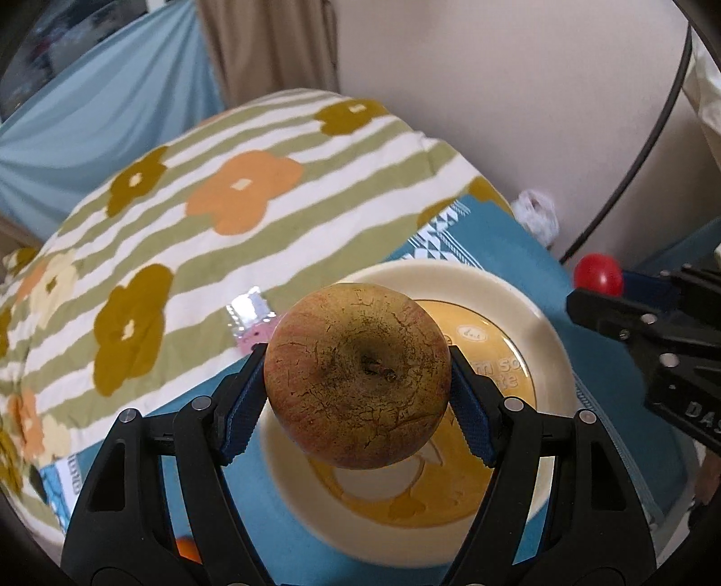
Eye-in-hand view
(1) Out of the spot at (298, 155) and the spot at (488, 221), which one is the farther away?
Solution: The more distant is the spot at (298, 155).
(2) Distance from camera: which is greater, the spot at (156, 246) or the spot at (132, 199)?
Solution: The spot at (132, 199) is more distant.
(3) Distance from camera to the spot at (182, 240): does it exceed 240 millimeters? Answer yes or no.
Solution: Yes
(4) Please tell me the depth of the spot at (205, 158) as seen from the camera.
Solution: 654 millimeters or so.
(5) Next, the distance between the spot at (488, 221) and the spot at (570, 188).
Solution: Roughly 533 millimeters in a straight line.
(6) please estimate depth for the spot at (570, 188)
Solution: Around 532 millimeters.
